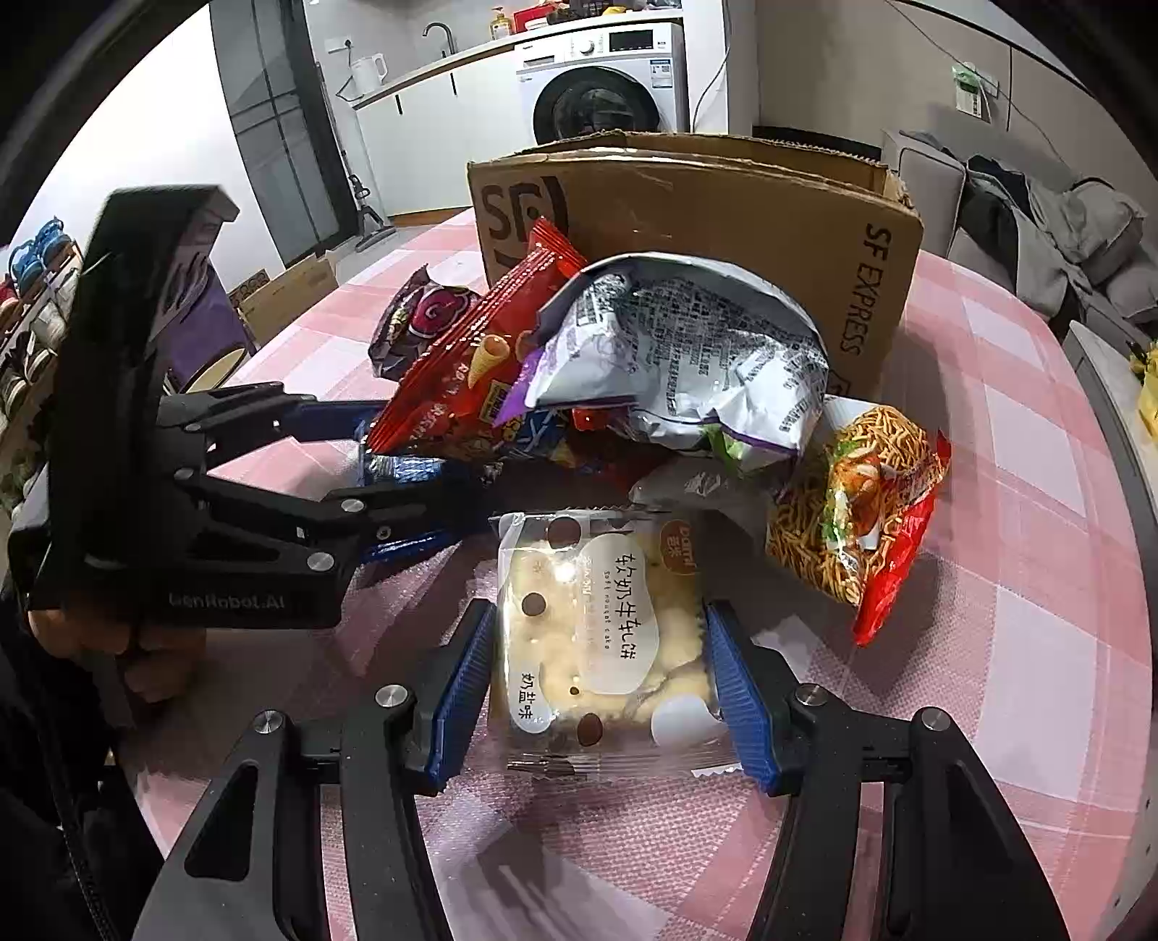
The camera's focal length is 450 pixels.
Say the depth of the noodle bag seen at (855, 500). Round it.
From where the picture was taken, the noodle bag seen at (855, 500) is about 10 cm away.
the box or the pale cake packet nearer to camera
Looking at the box and the pale cake packet, what sits nearer the lens is the pale cake packet.
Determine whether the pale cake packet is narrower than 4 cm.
no
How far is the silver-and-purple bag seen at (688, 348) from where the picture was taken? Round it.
The silver-and-purple bag seen at (688, 348) has a depth from the camera of 11 cm.
